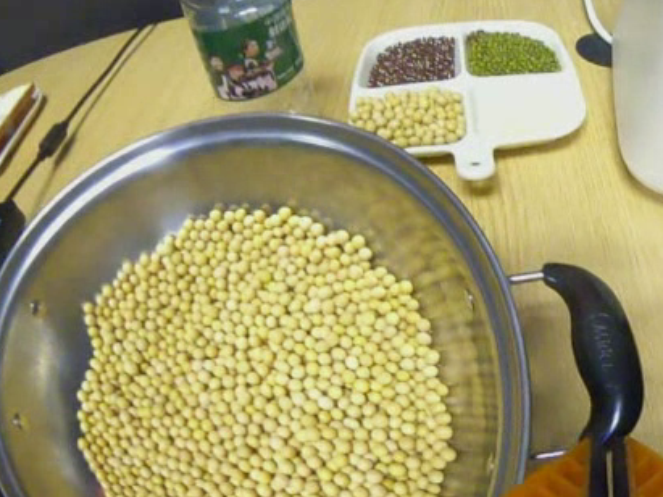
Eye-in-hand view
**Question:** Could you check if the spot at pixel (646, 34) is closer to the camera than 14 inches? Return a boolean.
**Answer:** true

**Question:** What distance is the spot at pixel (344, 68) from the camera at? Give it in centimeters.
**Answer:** The camera sees the spot at pixel (344, 68) at a depth of 38.6 centimeters.

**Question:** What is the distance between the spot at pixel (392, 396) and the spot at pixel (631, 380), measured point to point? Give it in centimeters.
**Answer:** A string stretched from the spot at pixel (392, 396) to the spot at pixel (631, 380) would measure 10.7 centimeters.

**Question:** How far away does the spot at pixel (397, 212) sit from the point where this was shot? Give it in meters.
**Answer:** The depth of the spot at pixel (397, 212) is 0.220 meters.

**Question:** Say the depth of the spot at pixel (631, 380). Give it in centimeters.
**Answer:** Measured from the camera, the spot at pixel (631, 380) is 12.2 centimeters away.

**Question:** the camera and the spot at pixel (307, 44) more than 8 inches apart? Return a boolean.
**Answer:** true

